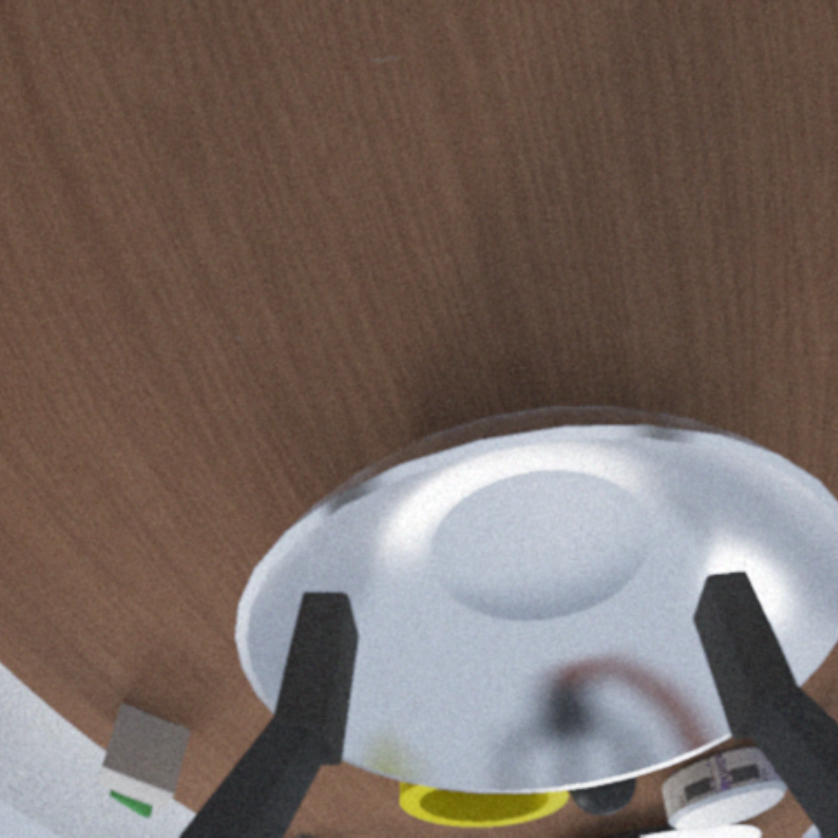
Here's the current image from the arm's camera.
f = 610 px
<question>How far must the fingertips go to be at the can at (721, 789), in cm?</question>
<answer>It's 30.4 centimeters.</answer>
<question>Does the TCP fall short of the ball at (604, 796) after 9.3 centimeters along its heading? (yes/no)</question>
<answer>no</answer>
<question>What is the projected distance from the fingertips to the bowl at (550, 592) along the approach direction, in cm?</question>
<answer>Approximately 7.1 centimeters.</answer>
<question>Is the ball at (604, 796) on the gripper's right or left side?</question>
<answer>Right, as far as I can tell.</answer>
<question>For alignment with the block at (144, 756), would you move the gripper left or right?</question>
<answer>That's left.</answer>
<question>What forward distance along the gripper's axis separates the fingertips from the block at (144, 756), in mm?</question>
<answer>Roughly 52 millimeters.</answer>
